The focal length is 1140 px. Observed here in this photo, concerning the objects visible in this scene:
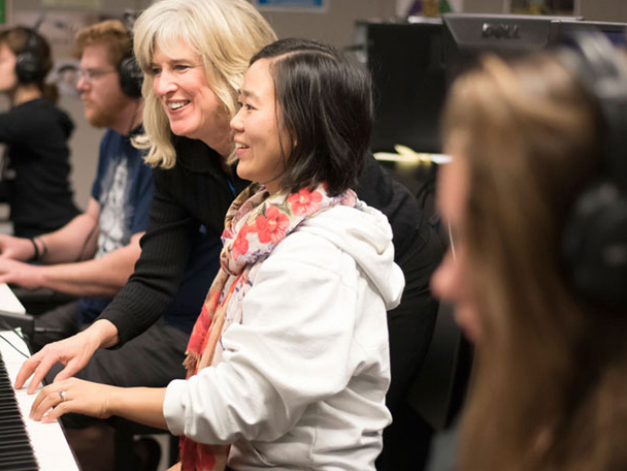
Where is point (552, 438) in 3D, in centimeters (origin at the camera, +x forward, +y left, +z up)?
(75, -15, -13)

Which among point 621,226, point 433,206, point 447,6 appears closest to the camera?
point 621,226

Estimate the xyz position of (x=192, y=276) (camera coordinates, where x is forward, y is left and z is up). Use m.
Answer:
(2.23, 0.24, -0.08)

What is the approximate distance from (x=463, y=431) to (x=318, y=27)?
148 inches

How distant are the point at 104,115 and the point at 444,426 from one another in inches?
44.3

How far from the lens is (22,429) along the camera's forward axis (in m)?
1.52

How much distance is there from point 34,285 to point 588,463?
6.46ft

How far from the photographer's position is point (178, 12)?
1968 mm

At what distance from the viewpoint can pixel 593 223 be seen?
2.23 feet

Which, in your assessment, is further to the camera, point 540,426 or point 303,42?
point 303,42

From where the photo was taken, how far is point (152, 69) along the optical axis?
2.04 m

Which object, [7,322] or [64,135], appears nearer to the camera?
[7,322]

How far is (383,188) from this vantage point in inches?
76.2

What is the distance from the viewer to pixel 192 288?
2252 mm

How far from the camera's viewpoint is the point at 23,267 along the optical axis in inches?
96.7

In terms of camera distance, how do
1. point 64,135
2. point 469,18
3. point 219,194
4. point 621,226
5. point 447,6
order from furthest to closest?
point 447,6, point 64,135, point 469,18, point 219,194, point 621,226

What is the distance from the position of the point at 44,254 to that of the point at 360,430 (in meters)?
1.80

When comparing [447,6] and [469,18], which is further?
[447,6]

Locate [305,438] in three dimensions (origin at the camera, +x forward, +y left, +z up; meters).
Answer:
(1.46, 0.01, -0.26)

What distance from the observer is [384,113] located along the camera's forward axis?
10.5 feet

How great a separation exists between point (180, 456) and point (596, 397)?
3.03 ft

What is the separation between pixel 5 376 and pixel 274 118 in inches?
24.4

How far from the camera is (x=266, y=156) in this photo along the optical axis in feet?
5.01
